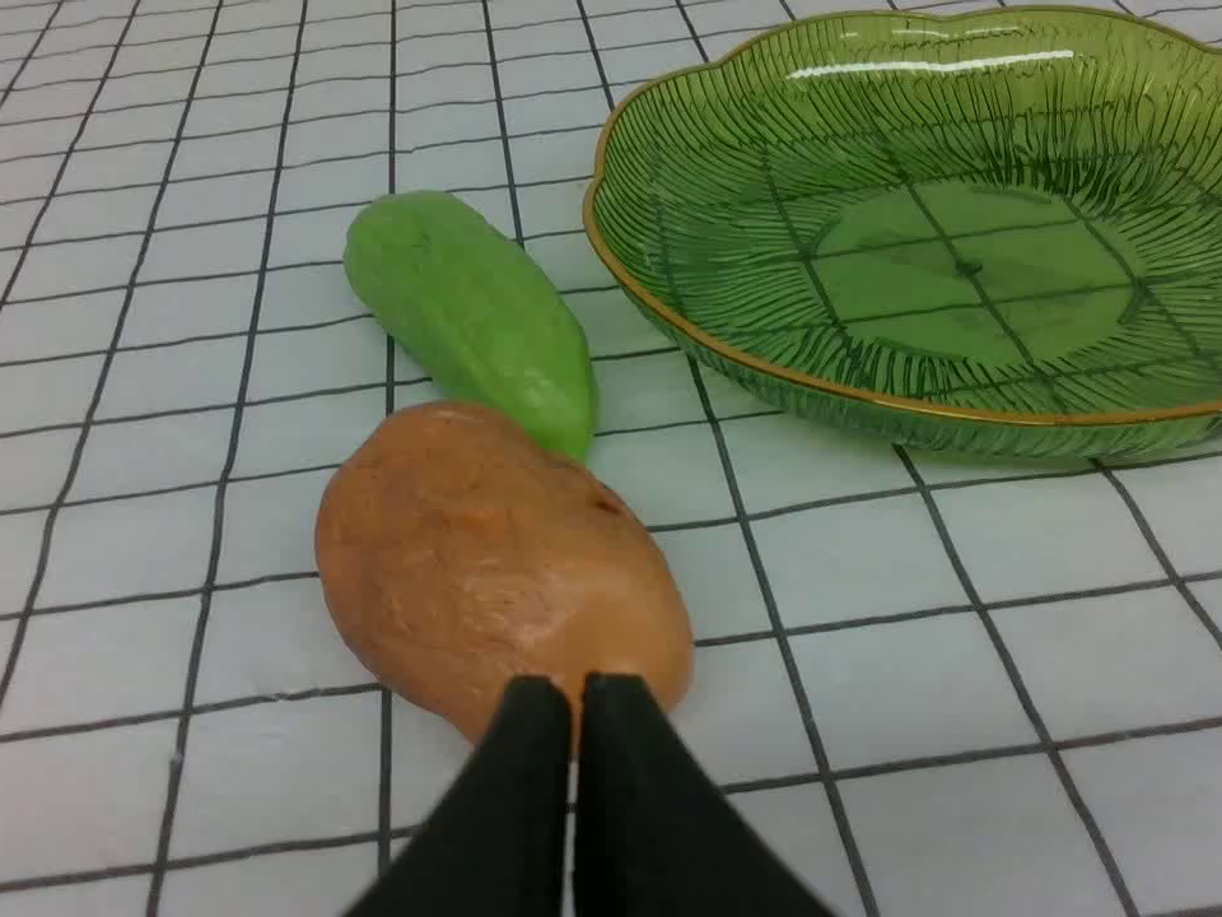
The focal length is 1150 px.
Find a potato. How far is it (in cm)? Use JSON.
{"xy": [497, 577], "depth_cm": 22.6}
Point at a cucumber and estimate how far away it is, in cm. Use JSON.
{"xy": [451, 284], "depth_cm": 32.6}
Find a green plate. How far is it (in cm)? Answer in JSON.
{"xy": [983, 224], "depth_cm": 40.2}
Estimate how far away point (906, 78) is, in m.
0.43
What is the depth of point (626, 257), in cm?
36.6
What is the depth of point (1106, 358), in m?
0.34
